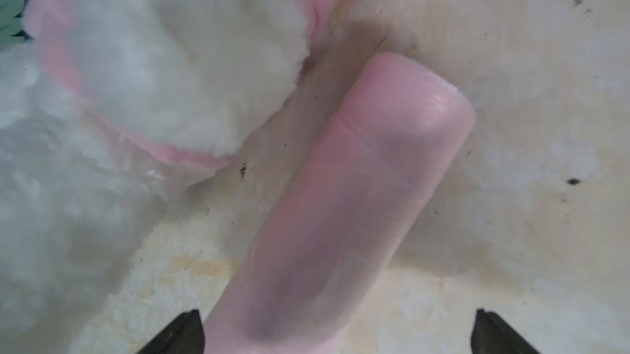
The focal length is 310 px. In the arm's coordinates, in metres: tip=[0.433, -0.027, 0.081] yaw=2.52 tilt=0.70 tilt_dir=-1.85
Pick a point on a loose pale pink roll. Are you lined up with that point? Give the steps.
Loose pale pink roll: at (335, 219)
Going straight down, the gripper lands at: (362, 302)
Offset right in the image ≈ -0.007 m
Offset up in the image ≈ 0.031 m
Image right, in the arm's axes = (cos(yaw), sin(yaw)) = (cos(2.52), sin(2.52)) = (-0.813, 0.582)
Image up, in the arm's axes = (-sin(yaw), cos(yaw)) = (-0.582, -0.813)
Move = offset right · image right + offset up · image up = -0.007 · (-0.813, 0.582) + 0.031 · (-0.582, -0.813) = (-0.012, -0.029) m
Target = tip + move = (0.433, -0.027) + (-0.012, -0.029) = (0.421, -0.056) m
Distance to move = √((-0.012)² + (-0.029)²) = 0.031 m
Lined up (within 0.02 m)? 0.031 ≥ 0.02, so no
